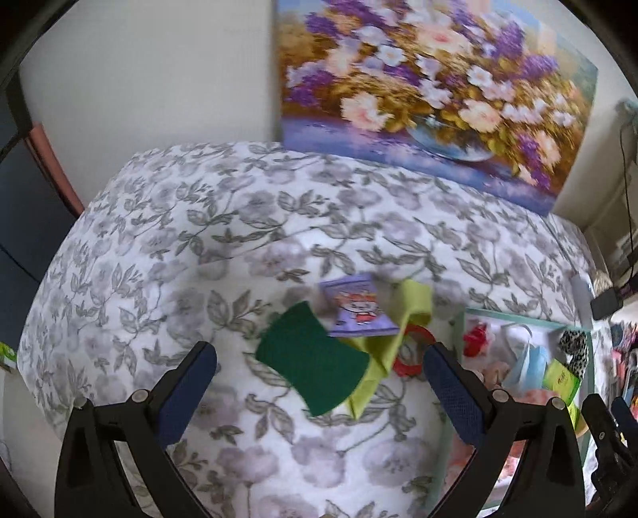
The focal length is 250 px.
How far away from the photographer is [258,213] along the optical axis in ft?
1.157

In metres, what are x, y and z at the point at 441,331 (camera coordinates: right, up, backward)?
(0.144, -0.067, -0.255)

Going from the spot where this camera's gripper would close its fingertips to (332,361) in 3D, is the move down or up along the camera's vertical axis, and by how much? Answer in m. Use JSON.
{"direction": "down", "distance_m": 0.043}

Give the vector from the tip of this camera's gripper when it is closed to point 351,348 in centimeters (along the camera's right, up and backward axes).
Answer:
(3.0, -3.1, -7.9)

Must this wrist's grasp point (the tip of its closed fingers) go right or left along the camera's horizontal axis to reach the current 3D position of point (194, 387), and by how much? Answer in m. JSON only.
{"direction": "left", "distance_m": 0.050}

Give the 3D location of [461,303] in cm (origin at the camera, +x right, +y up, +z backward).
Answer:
(18.2, -3.7, -27.2)

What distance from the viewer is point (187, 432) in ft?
0.650

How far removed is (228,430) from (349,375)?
141mm

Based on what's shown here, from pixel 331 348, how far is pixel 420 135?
377mm

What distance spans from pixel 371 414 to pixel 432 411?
68 mm

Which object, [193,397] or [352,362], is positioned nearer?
[193,397]

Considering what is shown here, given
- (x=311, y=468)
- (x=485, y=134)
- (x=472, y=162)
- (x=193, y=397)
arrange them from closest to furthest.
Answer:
(x=193, y=397)
(x=311, y=468)
(x=485, y=134)
(x=472, y=162)

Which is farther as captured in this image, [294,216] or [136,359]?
[294,216]

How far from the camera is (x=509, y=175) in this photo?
336mm

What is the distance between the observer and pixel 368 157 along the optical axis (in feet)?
1.361

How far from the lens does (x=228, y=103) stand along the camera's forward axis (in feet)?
1.365

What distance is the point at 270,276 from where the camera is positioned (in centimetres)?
29.6

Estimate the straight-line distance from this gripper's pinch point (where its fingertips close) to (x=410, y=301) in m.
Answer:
0.125

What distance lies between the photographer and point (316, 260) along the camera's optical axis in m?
0.308

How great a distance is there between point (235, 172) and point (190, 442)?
43.3cm

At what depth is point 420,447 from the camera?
0.625 feet

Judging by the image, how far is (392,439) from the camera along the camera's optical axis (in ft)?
0.651

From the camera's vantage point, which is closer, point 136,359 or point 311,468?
point 311,468

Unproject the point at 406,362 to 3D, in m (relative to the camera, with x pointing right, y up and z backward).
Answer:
(0.095, -0.095, -0.240)

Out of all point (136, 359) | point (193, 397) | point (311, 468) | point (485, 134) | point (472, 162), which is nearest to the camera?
point (193, 397)

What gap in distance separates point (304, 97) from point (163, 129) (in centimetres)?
42.4

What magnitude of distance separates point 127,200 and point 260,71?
15.34 inches
